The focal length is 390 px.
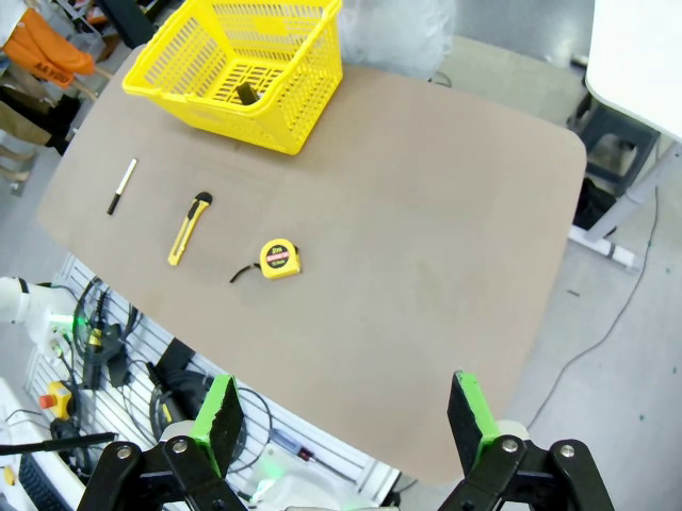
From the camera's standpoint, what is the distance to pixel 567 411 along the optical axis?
1220 mm

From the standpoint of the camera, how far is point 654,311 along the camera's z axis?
1.207m

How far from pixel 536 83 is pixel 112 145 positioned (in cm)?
182.2

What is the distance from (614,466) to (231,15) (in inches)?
73.80

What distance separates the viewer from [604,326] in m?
1.259

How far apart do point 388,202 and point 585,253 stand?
46.52 inches

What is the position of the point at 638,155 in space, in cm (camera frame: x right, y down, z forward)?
(110.7, -40.8, 109.8)

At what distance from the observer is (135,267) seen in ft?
2.245

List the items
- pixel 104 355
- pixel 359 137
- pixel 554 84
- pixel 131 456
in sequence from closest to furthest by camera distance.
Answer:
pixel 131 456
pixel 359 137
pixel 104 355
pixel 554 84

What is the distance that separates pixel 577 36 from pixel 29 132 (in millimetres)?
3401

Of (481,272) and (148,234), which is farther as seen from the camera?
(148,234)

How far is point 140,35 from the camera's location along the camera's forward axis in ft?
6.683

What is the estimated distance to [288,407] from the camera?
548mm

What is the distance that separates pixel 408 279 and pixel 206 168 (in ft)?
1.430

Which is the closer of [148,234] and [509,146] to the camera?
[509,146]

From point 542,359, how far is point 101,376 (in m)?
1.442

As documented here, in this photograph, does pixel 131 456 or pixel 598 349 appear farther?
pixel 598 349

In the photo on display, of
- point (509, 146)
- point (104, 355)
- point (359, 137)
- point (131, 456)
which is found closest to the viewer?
point (131, 456)

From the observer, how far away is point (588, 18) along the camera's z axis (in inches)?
63.93

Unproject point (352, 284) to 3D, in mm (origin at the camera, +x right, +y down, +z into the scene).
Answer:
(16, 29, 572)

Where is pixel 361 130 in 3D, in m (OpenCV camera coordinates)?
(0.034, -0.231, 0.635)

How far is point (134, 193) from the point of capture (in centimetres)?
73.6

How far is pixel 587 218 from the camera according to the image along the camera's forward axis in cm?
131.1
